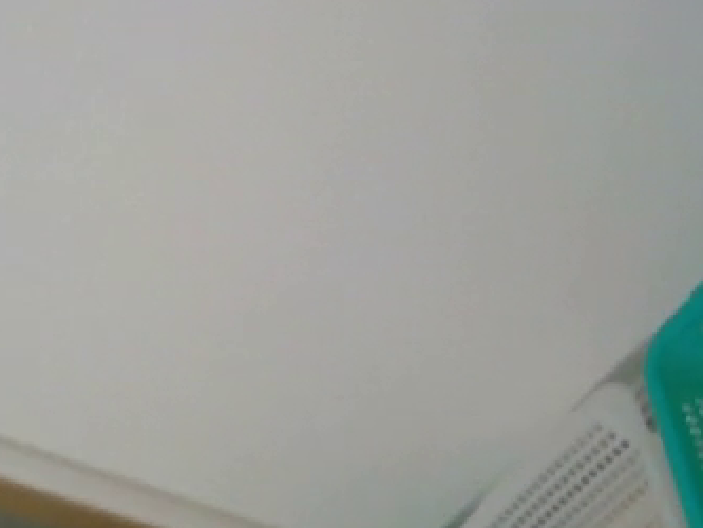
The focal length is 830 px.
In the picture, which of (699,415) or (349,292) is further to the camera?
(349,292)

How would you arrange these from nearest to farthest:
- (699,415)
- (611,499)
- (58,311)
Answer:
(699,415), (611,499), (58,311)

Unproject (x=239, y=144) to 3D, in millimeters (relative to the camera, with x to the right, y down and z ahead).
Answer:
(-83, -89, 637)

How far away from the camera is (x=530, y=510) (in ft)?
2.340

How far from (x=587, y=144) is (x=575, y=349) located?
214mm

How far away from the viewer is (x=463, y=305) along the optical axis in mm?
724

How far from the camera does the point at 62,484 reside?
2.889 feet

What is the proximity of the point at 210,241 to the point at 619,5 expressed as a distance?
1.184 ft

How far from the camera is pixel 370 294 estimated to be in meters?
0.719

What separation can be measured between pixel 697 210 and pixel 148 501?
64.2cm

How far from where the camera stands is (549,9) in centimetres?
56.6

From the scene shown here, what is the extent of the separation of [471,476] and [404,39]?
48.4 cm

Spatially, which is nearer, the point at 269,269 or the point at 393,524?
the point at 269,269

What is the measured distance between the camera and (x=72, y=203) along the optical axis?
2.213ft

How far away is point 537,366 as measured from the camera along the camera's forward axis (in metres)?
0.768

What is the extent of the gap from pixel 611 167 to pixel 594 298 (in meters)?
0.132

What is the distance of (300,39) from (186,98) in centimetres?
9.6

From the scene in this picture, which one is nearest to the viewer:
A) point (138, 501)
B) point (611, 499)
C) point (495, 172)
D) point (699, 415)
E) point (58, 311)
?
point (699, 415)

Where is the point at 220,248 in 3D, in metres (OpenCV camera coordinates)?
(-0.107, -0.012, 0.695)

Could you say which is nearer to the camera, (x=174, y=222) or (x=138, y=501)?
(x=174, y=222)

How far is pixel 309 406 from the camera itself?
0.808 meters

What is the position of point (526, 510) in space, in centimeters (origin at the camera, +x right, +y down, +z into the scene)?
(15.5, 21.7, 71.4)

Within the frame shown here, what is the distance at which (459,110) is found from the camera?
61.2 centimetres
